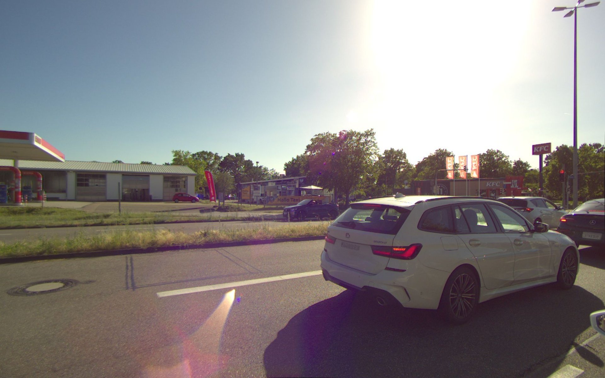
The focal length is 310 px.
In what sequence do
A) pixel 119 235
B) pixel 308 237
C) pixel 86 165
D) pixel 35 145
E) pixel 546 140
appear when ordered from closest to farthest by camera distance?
pixel 119 235, pixel 308 237, pixel 35 145, pixel 86 165, pixel 546 140

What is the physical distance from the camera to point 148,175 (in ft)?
169

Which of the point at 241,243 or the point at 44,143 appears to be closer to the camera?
the point at 241,243

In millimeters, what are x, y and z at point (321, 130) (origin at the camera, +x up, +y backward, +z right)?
(5881, -31198, 1676)

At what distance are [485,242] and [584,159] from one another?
8525 centimetres

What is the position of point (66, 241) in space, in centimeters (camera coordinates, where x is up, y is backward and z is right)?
(-111, -717, -552)

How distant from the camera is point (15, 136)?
25542mm

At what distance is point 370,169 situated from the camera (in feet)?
111

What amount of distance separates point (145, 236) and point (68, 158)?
5937cm

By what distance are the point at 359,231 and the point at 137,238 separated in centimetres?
646

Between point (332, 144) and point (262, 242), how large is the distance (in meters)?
24.0

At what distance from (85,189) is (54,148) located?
13.9 meters

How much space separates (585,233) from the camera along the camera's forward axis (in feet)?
25.4

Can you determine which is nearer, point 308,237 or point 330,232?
point 330,232

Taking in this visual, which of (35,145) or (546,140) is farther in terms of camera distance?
(546,140)

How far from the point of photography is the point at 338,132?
32.8 metres

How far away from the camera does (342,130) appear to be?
32.7m

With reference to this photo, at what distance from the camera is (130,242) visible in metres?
7.63

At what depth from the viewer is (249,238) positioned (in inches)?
352

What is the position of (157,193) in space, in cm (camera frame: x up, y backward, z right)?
(-36, -5218, -2480)

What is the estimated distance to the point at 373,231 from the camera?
3.51 m

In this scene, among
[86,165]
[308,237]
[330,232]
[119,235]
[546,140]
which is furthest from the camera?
[546,140]

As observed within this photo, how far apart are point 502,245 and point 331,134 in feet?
98.7
